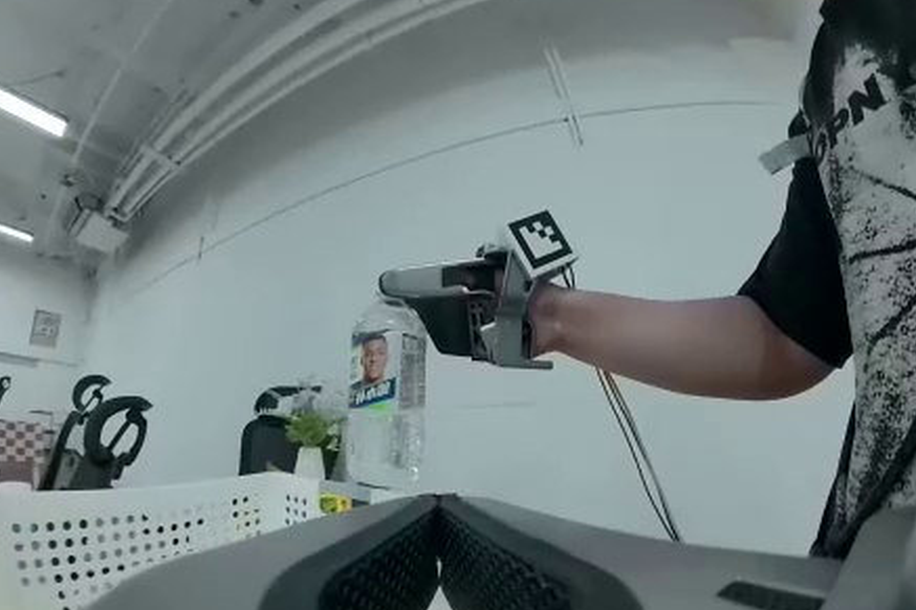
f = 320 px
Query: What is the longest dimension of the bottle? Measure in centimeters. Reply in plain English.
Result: I'd say 17.1 cm.
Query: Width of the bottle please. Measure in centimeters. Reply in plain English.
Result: It's about 6.8 cm across.
